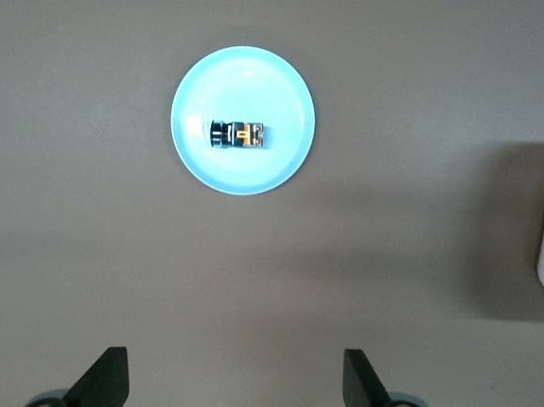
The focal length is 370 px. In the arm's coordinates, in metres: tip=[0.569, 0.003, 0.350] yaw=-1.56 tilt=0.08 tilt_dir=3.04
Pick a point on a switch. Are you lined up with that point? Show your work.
Switch: pixel (237, 133)
Going straight down, the gripper lands at: (253, 232)
Error right in the picture ≈ -0.016 m
Error up in the picture ≈ 0.133 m
Picture right, in the arm's axes = (cos(yaw), sin(yaw)) = (cos(-1.56), sin(-1.56)) = (0.011, -1.000)
Picture up, in the arm's axes = (-sin(yaw), cos(yaw)) = (1.000, 0.011)
Move = error right × picture right + error up × picture up = -0.016 × (0.011, -1.000) + 0.133 × (1.000, 0.011) = (0.133, 0.017) m
New position = tip + move = (0.569, 0.003) + (0.133, 0.017) = (0.702, 0.020) m
Distance to move = √(0.133² + 0.017²) = 0.134 m
Lined up (within 0.02 m)? 0.134 ≥ 0.02, so no
